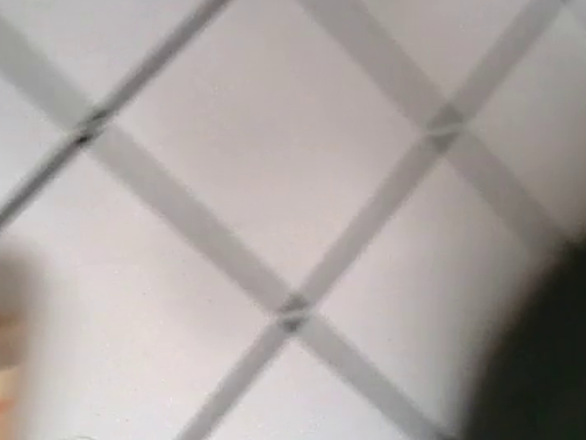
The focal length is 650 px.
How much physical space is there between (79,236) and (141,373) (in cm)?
5.2

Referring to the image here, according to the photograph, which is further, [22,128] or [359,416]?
[359,416]

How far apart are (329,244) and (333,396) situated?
0.059 metres

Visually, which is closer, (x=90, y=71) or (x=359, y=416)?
(x=90, y=71)

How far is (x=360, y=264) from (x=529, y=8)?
0.138 m

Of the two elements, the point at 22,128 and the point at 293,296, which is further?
the point at 293,296

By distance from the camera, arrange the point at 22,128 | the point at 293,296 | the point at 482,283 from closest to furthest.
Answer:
the point at 22,128
the point at 293,296
the point at 482,283

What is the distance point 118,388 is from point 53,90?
10.4 centimetres

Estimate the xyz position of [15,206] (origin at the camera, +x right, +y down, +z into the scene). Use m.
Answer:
(-0.092, -0.004, 0.214)

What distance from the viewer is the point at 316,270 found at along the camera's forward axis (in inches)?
9.77

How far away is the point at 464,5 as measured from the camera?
277 millimetres

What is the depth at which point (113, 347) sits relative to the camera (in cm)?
22.2

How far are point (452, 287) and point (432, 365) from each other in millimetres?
33

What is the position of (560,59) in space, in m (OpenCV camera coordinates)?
(0.120, -0.071, 0.293)

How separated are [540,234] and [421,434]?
10.1 cm

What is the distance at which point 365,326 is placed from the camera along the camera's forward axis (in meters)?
0.254

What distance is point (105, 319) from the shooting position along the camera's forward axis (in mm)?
221

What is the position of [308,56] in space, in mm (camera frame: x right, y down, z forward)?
(6, -63, 252)

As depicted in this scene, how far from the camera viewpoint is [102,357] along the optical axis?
0.722ft

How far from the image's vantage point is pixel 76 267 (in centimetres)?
21.9

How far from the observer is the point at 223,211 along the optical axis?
0.779 ft

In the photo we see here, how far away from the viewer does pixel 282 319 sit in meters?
0.243

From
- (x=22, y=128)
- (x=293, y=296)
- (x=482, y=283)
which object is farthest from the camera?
(x=482, y=283)
